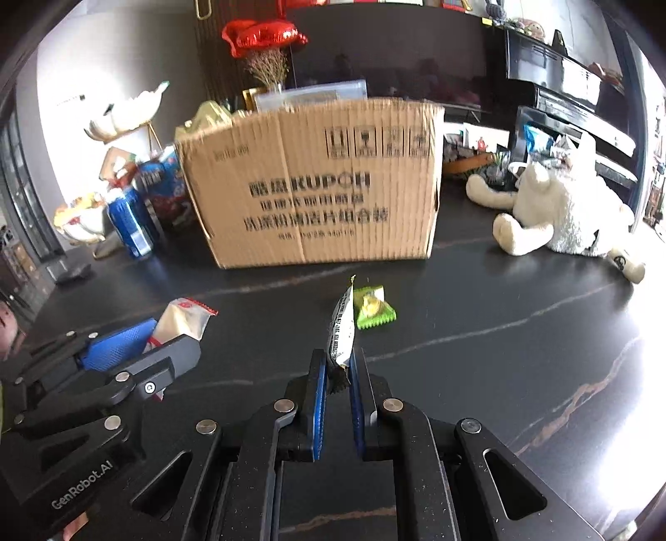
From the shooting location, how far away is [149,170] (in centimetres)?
28.2

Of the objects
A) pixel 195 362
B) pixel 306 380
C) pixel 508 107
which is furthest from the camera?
pixel 508 107

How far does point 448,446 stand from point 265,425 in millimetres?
55

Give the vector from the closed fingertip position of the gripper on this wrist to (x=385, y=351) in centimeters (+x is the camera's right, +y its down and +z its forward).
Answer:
(3.5, 1.2, 5.9)

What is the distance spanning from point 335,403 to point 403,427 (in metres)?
0.10

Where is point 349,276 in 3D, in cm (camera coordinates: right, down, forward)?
(1.2, -0.9, 24.8)

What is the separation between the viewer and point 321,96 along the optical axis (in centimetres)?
35.3

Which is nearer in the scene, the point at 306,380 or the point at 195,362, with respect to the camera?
the point at 306,380

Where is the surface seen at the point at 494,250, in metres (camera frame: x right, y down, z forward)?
(0.184, -0.042, 0.259)

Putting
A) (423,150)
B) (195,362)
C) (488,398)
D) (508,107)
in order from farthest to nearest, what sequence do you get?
(508,107)
(423,150)
(488,398)
(195,362)

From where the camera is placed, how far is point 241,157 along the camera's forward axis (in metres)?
0.18

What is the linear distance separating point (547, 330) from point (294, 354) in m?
0.23

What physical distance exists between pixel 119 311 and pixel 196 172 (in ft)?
0.70

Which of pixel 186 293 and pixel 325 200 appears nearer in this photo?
pixel 325 200

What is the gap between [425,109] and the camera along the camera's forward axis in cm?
14.8

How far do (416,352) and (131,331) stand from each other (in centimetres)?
19.4

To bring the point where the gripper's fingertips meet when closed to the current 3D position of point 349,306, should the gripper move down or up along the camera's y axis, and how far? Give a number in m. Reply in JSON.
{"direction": "up", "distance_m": 0.027}

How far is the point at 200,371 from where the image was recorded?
0.19m

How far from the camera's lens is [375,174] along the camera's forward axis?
189 mm

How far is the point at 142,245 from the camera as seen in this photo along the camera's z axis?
0.31 m

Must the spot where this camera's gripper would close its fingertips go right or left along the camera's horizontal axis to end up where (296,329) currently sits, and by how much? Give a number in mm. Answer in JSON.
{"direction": "left", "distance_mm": 35}

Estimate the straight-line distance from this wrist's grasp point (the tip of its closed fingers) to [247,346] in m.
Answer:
0.11

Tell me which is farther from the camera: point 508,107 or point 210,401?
point 508,107

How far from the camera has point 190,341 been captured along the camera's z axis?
0.11 meters

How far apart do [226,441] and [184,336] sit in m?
0.07

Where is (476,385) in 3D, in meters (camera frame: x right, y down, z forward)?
(0.101, 0.072, 0.157)

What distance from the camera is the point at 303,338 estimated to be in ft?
0.67
